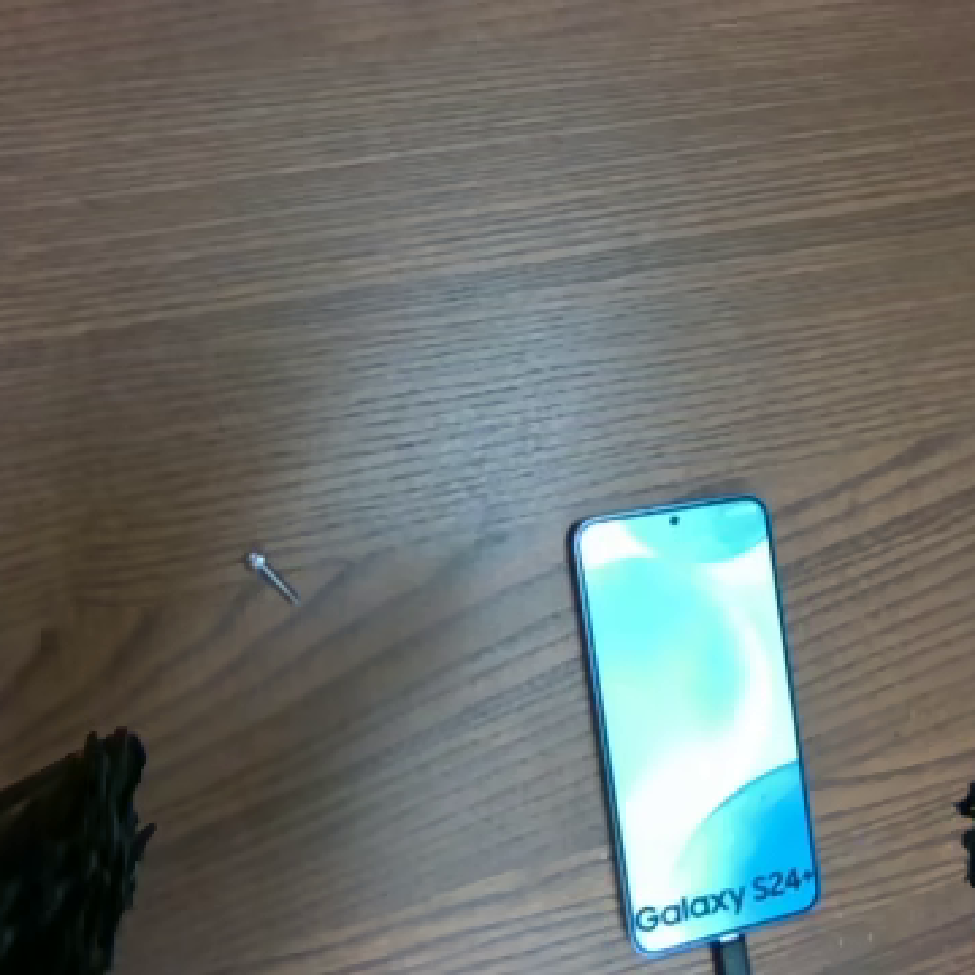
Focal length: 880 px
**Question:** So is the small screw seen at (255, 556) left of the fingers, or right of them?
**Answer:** Left

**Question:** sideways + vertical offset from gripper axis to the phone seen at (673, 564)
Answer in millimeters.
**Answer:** 39 mm right; 91 mm down

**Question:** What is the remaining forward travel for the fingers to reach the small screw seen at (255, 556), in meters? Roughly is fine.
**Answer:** 0.18 m

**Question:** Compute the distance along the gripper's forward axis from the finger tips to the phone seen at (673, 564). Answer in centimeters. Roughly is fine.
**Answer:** 20 cm

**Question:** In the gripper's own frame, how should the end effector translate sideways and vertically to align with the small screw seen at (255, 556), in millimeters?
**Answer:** 101 mm left; 75 mm down

